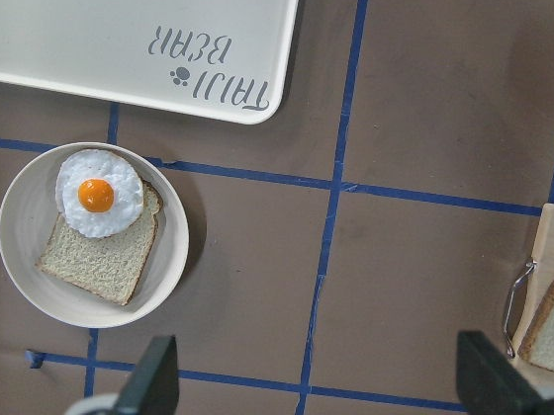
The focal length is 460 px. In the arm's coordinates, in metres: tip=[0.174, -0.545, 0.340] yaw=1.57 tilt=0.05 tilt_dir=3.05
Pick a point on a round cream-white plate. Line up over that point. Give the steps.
Round cream-white plate: pixel (22, 237)
Spot straight below the gripper: (291, 212)
Error right in the image ≈ -0.287 m
Error up in the image ≈ -0.020 m
Image right, in the arm's axes = (cos(yaw), sin(yaw)) = (cos(1.57), sin(1.57)) = (0.001, 1.000)
Image up, in the arm's axes = (-sin(yaw), cos(yaw)) = (-1.000, 0.001)
Move = error right * image right + error up * image up = -0.287 * (0.001, 1.000) + (-0.020) * (-1.000, 0.001) = (0.020, -0.287) m
New position = tip + move = (0.174, -0.545) + (0.020, -0.287) = (0.194, -0.832) m
Distance to move = sqrt(0.020^2 + (-0.287)^2) = 0.288 m
Lined up to begin with (within 0.02 m)? 0.288 >= 0.02, so no
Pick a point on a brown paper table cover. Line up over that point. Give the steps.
Brown paper table cover: pixel (407, 119)
Spot straight below the gripper: (291, 212)
Error right in the image ≈ 0.124 m
Error up in the image ≈ 0.097 m
Image right, in the arm's axes = (cos(yaw), sin(yaw)) = (cos(1.57), sin(1.57)) = (0.001, 1.000)
Image up, in the arm's axes = (-sin(yaw), cos(yaw)) = (-1.000, 0.001)
Move = error right * image right + error up * image up = 0.124 * (0.001, 1.000) + 0.097 * (-1.000, 0.001) = (-0.097, 0.124) m
New position = tip + move = (0.174, -0.545) + (-0.097, 0.124) = (0.077, -0.421) m
Distance to move = sqrt((-0.097)^2 + 0.124^2) = 0.157 m
Lined up to begin with (within 0.02 m)? 0.157 >= 0.02, so no
